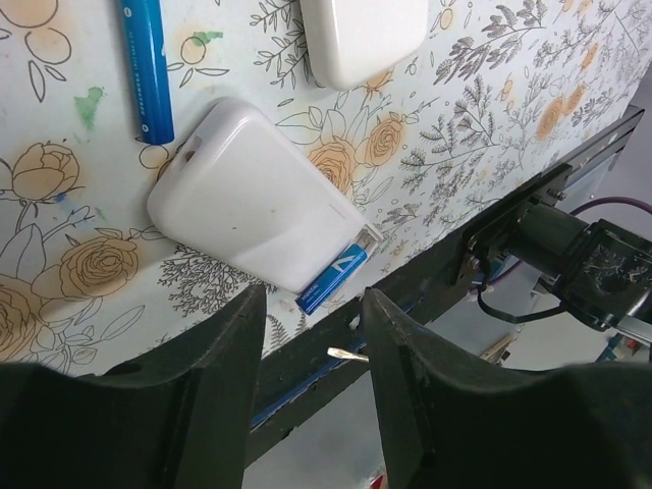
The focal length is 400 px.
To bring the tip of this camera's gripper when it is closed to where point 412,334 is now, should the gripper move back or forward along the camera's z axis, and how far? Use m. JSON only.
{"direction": "back", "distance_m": 0.053}

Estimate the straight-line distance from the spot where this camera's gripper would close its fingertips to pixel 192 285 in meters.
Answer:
0.06

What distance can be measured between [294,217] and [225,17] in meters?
0.08

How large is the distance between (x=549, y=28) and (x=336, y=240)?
214 millimetres

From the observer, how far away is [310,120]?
171mm

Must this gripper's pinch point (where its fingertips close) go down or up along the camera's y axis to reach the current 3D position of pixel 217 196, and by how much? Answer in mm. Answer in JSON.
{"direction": "up", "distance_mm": 36}

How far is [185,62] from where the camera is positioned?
0.411ft

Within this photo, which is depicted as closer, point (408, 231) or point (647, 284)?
point (408, 231)

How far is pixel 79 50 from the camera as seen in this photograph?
0.11 metres

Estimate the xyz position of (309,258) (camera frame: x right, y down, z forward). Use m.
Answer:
(-0.004, 0.005, 0.192)

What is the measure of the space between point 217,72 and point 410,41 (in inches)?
3.08

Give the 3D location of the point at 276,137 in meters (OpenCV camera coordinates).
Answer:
(-0.015, -0.040, 0.143)

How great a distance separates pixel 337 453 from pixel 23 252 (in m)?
0.42

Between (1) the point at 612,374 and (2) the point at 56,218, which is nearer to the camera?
(1) the point at 612,374

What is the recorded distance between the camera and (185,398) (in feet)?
0.20

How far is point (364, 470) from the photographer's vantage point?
23.31 inches

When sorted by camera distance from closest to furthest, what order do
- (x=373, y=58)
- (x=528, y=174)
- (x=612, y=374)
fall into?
(x=612, y=374), (x=373, y=58), (x=528, y=174)

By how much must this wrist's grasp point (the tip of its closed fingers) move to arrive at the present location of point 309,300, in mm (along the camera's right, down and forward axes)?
(-3, 8, 52)

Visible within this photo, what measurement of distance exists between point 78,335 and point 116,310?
0.02 meters

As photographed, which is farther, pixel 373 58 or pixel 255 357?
pixel 373 58

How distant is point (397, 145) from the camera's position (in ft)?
0.73

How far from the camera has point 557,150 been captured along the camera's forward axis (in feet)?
1.32

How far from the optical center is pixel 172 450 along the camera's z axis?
6.1cm

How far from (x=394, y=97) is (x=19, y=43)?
153mm

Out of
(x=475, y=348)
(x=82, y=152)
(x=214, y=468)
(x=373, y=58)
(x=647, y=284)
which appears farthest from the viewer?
(x=475, y=348)

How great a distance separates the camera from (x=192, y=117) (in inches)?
5.37

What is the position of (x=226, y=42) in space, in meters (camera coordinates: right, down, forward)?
(-0.030, -0.068, 0.130)
